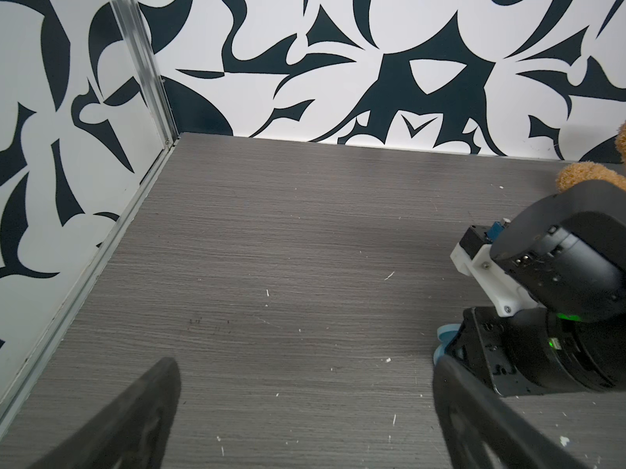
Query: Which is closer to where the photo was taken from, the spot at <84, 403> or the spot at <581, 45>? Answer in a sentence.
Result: Pretty sure it's the spot at <84, 403>.
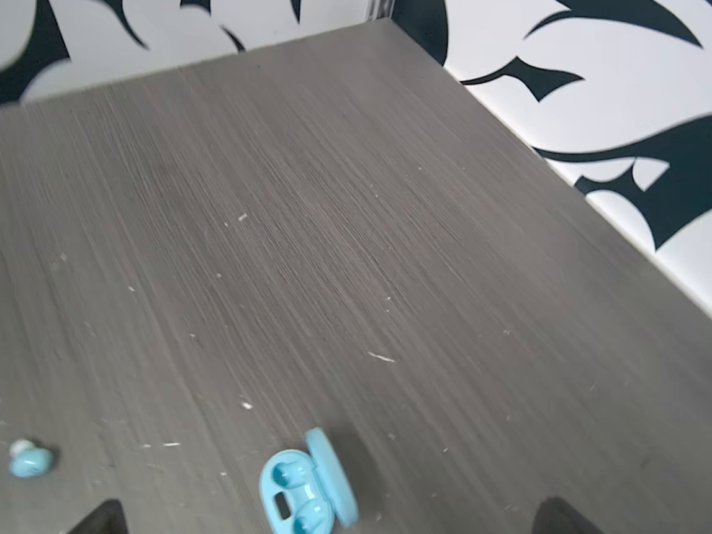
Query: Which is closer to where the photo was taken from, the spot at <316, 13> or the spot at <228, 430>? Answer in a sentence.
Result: Pretty sure it's the spot at <228, 430>.
